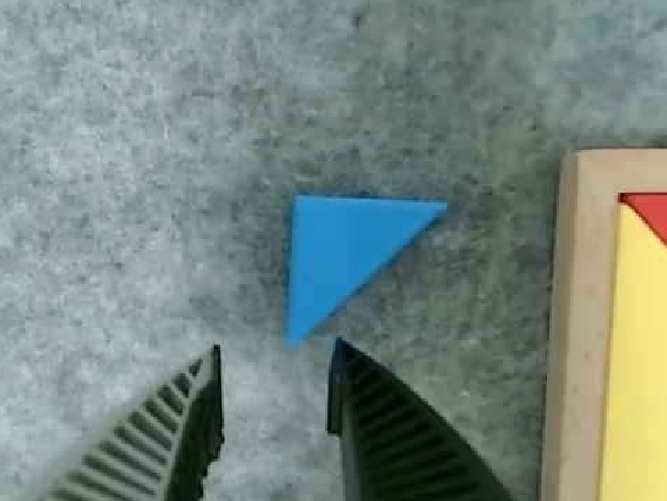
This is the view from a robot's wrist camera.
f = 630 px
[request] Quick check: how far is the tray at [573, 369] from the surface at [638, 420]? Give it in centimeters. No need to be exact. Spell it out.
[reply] two centimetres
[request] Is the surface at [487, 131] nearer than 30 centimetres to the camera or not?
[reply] yes
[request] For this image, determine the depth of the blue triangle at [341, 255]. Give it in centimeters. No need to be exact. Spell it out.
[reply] thirteen centimetres
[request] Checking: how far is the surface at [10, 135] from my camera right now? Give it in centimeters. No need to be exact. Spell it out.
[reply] twelve centimetres
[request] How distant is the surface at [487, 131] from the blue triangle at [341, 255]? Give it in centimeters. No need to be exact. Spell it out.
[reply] four centimetres
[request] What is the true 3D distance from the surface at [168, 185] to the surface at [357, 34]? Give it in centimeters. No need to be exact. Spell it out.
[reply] five centimetres
